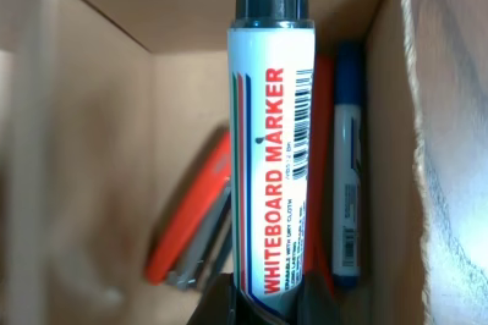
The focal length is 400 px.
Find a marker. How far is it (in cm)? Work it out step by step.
Location: (349, 80)
Endpoints: (345, 287), (350, 42)
Size in pixels = sqrt((350 - 345)**2 + (287 - 42)**2) = 245 px
Physical size ~ 13.7 cm
Depth = focal length * physical size / size in pixels = 400 * 13.7 / 245 = 22.4 cm
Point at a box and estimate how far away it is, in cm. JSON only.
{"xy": [102, 31], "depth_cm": 18.6}
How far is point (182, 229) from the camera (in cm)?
22.3
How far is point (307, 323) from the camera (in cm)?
6.9
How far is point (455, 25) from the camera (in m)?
0.229
